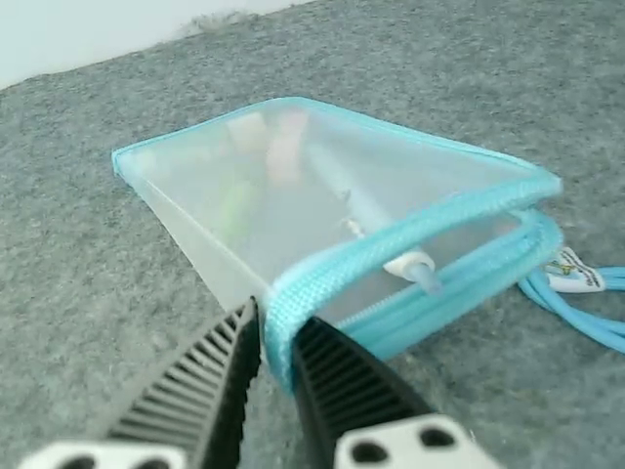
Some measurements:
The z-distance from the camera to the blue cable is 18.2 cm.
